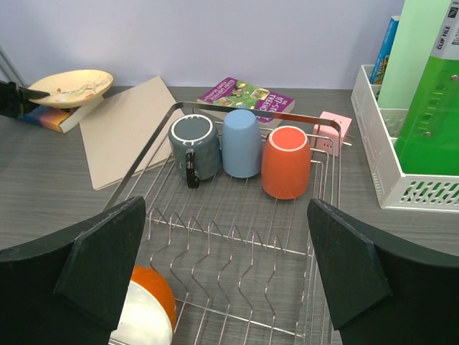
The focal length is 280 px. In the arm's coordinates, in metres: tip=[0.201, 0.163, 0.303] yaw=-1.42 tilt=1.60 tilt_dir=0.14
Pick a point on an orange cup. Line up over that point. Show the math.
Orange cup: at (285, 163)
Where the gripper would land: (246, 333)
Error right in the image ≈ 0.070 m
Error up in the image ≈ 0.204 m
Image right, in the arm's axes = (cos(yaw), sin(yaw)) = (cos(-1.42), sin(-1.42)) = (0.150, -0.989)
Image up, in the arm's axes = (-sin(yaw), cos(yaw)) = (0.989, 0.150)
Move = error right × image right + error up × image up = 0.070 × (0.150, -0.989) + 0.204 × (0.989, 0.150) = (0.212, -0.039) m
New position = tip + move = (0.201, 0.163) + (0.212, -0.039) = (0.413, 0.124) m
Length of the move = √(0.212² + (-0.039)²) = 0.216 m
Lined up before the move (within 0.02 m)? 0.216 ≥ 0.02, so no
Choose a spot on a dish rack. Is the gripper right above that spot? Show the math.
Dish rack: at (230, 246)
Where the gripper would land: (246, 333)
Error right in the image ≈ -0.020 m
Error up in the image ≈ 0.126 m
Image right, in the arm's axes = (cos(yaw), sin(yaw)) = (cos(-1.42), sin(-1.42)) = (0.150, -0.989)
Image up, in the arm's axes = (-sin(yaw), cos(yaw)) = (0.989, 0.150)
Move = error right × image right + error up × image up = -0.020 × (0.150, -0.989) + 0.126 × (0.989, 0.150) = (0.122, 0.039) m
New position = tip + move = (0.201, 0.163) + (0.122, 0.039) = (0.323, 0.202) m
Length of the move = √(0.122² + 0.039²) = 0.128 m
Lined up (within 0.02 m)? 0.128 ≥ 0.02, so no
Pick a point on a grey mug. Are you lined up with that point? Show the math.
Grey mug: at (193, 133)
Where the gripper would land: (246, 333)
Error right in the image ≈ -0.072 m
Error up in the image ≈ 0.272 m
Image right, in the arm's axes = (cos(yaw), sin(yaw)) = (cos(-1.42), sin(-1.42)) = (0.150, -0.989)
Image up, in the arm's axes = (-sin(yaw), cos(yaw)) = (0.989, 0.150)
Move = error right × image right + error up × image up = -0.072 × (0.150, -0.989) + 0.272 × (0.989, 0.150) = (0.258, 0.112) m
New position = tip + move = (0.201, 0.163) + (0.258, 0.112) = (0.459, 0.275) m
Length of the move = √(0.258² + 0.112²) = 0.281 m
Lined up (within 0.02 m)? 0.281 ≥ 0.02, so no
